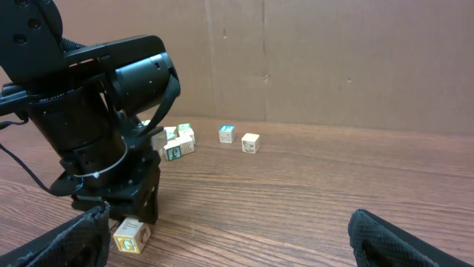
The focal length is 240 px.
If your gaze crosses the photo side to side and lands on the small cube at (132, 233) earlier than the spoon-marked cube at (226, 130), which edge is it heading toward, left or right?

right

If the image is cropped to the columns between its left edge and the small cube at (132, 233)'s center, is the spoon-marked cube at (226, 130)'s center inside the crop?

no

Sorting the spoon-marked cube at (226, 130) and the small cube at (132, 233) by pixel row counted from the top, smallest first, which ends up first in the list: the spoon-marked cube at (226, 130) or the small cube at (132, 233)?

the spoon-marked cube

